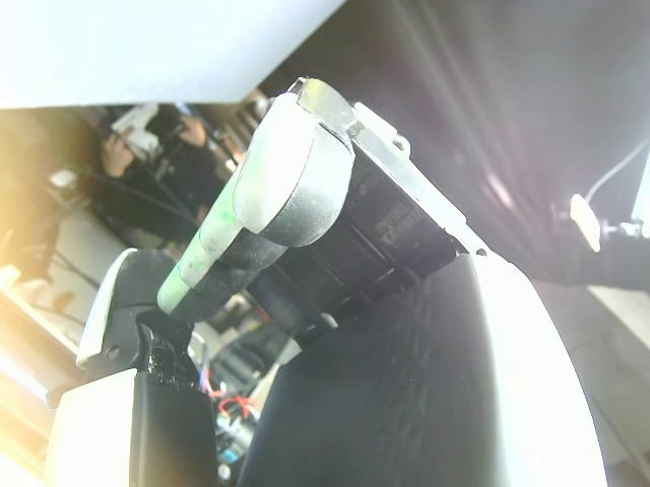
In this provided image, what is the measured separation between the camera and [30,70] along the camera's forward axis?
27.7 cm

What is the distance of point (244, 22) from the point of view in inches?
17.21

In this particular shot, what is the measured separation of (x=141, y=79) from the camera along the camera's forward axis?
0.41 m

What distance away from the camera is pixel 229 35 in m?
0.44

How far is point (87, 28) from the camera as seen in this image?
0.933 feet

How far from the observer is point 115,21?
0.30 metres

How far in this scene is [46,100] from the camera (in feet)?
1.06
